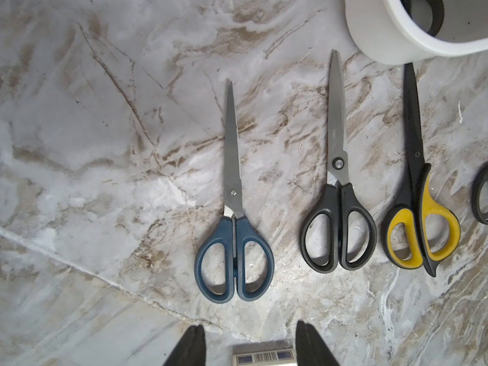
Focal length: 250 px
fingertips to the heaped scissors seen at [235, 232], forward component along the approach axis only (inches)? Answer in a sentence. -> Measured along the approach axis, the fingertips are short of the heaped scissors seen at [235, 232] by 4.2 inches.
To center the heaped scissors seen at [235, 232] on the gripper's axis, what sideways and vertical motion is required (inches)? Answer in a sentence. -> Aligning the claw with the heaped scissors seen at [235, 232] in the gripper's own frame takes 0.6 inches left and 1.2 inches down.
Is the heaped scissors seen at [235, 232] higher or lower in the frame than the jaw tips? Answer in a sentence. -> The heaped scissors seen at [235, 232] is higher in the frame.
